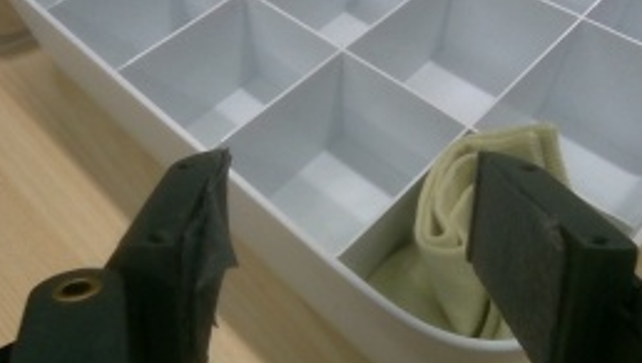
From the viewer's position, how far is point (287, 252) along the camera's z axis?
0.172 meters

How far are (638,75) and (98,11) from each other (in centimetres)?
24.9

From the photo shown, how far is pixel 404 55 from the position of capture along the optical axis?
264 mm

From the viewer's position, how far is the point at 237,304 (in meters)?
0.221

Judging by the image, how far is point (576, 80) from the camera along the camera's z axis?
0.245 meters

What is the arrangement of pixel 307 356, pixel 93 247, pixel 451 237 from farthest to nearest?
pixel 93 247 > pixel 307 356 > pixel 451 237

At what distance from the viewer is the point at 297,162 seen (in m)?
0.247

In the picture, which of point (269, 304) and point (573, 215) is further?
point (269, 304)

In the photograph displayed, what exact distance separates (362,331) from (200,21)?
151 mm

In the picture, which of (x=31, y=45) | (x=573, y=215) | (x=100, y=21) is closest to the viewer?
(x=573, y=215)

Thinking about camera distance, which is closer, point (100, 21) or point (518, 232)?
point (518, 232)

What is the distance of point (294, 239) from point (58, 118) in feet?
0.628

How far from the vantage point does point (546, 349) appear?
0.252ft

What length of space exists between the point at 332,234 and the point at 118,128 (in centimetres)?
12.7

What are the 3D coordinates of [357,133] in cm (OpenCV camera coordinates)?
(1.7, -2.3, 25.4)

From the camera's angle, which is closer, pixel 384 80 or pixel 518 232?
pixel 518 232

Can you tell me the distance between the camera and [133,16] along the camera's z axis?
11.01 inches

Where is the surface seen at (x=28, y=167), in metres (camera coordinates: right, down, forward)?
(-0.146, -0.007, 0.263)

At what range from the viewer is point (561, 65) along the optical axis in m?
0.243

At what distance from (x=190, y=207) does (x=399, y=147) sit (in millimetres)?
169

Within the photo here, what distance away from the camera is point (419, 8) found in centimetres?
24.8

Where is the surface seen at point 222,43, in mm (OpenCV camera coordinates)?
(-47, -66, 255)

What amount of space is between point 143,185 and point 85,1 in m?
0.095
